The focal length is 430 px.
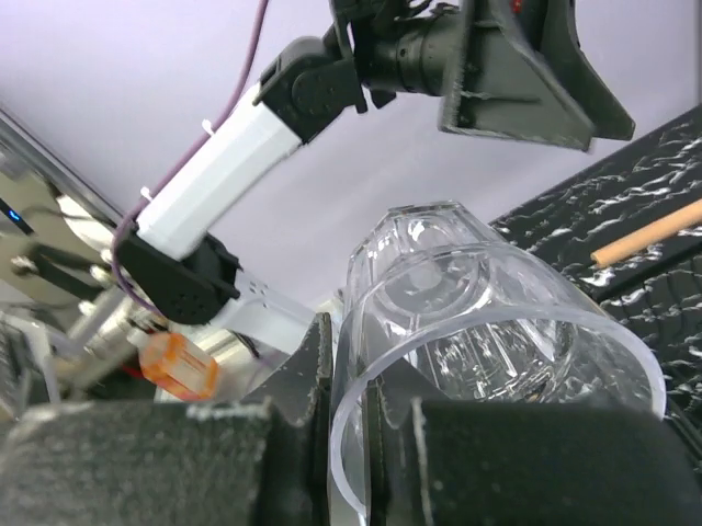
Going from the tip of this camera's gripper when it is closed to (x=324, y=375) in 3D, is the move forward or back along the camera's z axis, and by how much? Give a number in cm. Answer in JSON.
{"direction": "back", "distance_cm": 5.7}

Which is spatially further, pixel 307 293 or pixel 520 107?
pixel 307 293

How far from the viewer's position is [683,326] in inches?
21.13

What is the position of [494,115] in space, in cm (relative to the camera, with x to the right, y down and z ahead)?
(8.5, -9.4, 26.3)

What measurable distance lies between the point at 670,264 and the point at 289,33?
25.09 inches

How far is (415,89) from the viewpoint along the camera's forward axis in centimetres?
33.4

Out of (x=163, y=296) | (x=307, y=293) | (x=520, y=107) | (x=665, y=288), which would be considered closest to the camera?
(x=520, y=107)

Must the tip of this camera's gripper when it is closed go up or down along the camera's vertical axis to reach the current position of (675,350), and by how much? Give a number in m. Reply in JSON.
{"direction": "down", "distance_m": 0.082}

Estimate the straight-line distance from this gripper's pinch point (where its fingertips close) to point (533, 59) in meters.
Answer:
0.195

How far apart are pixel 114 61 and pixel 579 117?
0.625m

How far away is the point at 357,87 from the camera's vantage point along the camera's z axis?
13.31 inches

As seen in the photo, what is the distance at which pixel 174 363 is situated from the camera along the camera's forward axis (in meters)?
0.836

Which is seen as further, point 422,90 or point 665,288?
point 665,288

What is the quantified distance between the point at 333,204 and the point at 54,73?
0.462 meters

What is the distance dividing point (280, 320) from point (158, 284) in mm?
143

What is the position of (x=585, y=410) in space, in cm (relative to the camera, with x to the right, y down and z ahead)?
(1.8, 1.1, 3.4)

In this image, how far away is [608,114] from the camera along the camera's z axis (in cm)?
28.2

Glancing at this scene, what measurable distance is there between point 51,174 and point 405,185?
0.581 meters

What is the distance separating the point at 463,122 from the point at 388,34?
0.117m

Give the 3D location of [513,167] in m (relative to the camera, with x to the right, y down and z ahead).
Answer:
(0.305, -0.194, 0.823)

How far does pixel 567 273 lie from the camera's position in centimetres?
67.3

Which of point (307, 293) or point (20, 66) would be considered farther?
point (307, 293)

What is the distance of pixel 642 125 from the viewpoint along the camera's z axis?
81.4 cm

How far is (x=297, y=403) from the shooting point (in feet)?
0.242

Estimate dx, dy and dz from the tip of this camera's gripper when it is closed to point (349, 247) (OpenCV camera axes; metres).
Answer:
(-0.010, -0.061, 0.718)

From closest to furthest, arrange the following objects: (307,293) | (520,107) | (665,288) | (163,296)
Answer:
(520,107)
(163,296)
(665,288)
(307,293)

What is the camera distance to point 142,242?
1.330 ft
